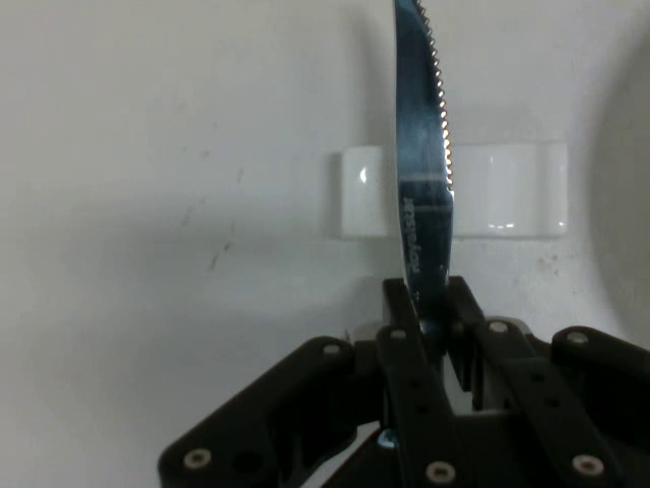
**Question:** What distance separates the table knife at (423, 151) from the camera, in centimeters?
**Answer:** 17.9

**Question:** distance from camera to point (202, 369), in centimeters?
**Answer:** 22.7

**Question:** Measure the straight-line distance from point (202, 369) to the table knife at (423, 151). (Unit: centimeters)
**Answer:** 11.4

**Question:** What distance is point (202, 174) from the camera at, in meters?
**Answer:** 0.229

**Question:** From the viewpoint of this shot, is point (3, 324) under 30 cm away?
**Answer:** Yep.

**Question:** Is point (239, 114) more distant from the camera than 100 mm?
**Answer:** Yep.

